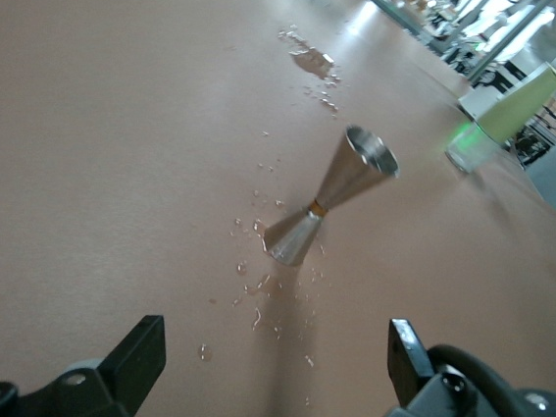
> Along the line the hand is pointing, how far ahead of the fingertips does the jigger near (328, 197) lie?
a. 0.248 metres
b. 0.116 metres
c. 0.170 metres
b. 0.116 metres
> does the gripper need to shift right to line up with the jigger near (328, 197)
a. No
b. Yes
b. Yes
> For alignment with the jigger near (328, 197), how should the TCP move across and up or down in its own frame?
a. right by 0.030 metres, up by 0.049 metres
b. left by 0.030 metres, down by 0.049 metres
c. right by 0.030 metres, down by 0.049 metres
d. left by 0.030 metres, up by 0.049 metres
a. right by 0.030 metres, up by 0.049 metres
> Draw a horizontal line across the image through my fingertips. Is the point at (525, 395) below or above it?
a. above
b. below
b. below
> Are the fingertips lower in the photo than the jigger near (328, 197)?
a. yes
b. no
a. yes
